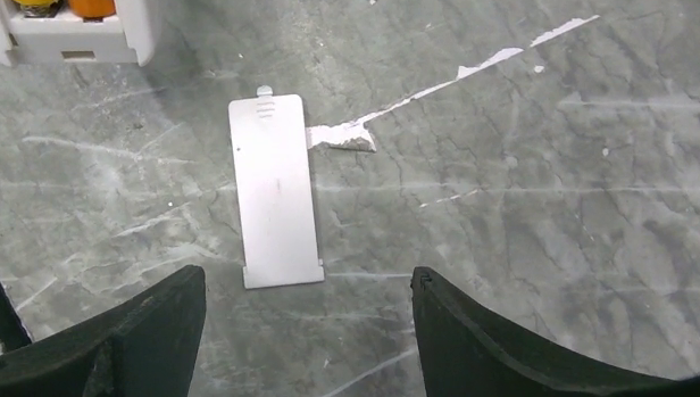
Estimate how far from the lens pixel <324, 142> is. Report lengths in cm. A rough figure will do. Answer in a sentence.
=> I'd estimate 16cm.
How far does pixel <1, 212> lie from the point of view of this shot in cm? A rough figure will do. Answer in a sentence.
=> I'd say 16cm.
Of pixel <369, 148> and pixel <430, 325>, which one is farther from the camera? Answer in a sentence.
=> Pixel <369, 148> is further away.
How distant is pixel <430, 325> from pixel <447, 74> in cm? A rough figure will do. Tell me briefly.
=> Roughly 8cm in a straight line.
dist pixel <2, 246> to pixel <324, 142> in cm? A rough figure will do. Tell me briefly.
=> Somewhere around 11cm.
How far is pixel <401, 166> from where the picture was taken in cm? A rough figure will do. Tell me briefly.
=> Close to 17cm.
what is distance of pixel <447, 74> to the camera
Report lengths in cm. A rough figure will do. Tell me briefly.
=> 16cm or so.
